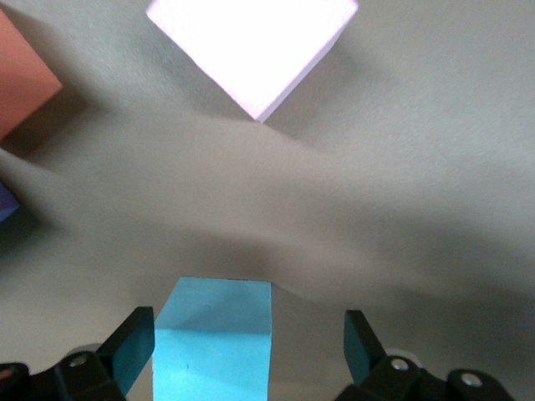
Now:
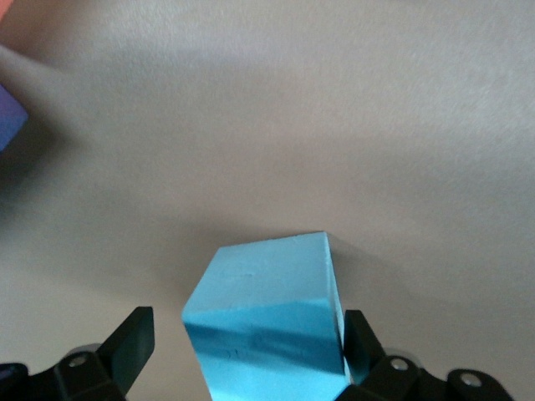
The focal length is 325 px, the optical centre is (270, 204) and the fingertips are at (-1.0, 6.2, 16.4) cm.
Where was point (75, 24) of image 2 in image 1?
[73, 140]
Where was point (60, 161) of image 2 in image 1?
[43, 243]
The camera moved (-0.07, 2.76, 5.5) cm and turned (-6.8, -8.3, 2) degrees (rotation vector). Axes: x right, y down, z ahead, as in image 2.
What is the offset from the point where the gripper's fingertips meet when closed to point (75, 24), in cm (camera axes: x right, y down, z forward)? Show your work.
Match in image 1: (73, 140)
Lens distortion: small
Corrected for the turn = (73, 140) rotated by (6.8, 8.3, -2) degrees = (126, 111)
Shift in y = 111 − 24 = 87 px
Pixels from centre = 111 − 204 = -93 px
Depth = (focal length × move down − pixels from centre × move ahead) ÷ shift = (325 × 2.76 − (-93) × 5.5) ÷ 87 = (897 − (-511.5)) ÷ 87 = 1408.5 ÷ 87 = 16.2 cm
Right of the camera ≈ -9.8 cm
Down from the camera ≈ -9.1 cm
From the fingertips = (right, down, depth) − fingertips = (-9.8, -9.1, 16.2) − (-1.0, 6.2, 16.4) = (-8.8, -15.3, -0.2) cm
Between the fingers? no
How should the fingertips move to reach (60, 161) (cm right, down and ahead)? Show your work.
Match in image 1: (43, 243)
Lens distortion: small
Corrected for the turn = (43, 243) rotated by (6.8, 8.3, -2) degrees = (109, 209)
Shift in x = 109 − 60 = 49 px
Pixels from centre = 109 − 270 = -161 px
Depth = (focal length × move right − pixels from centre × move ahead) ÷ shift = (325 × (-0.07) − (-161) × 5.5) ÷ 49 = (-22.75 − (-885.5)) ÷ 49 = 862.75 ÷ 49 = 17.6 cm
Right of the camera = (x − centre x) × depth ÷ focal length = (60 − 270) × 17.6 ÷ 325 = -11.4 cm
Down from the camera = (y − centre y) × depth ÷ focal length = (161 − 204) × 17.6 ÷ 325 = -2.3 cm
From the fingertips = (right, down, depth) − fingertips = (-11.4, -2.3, 17.6) − (-1.0, 6.2, 16.4) = (-10.4, -8.5, 1.2) cm
Between the fingers? no
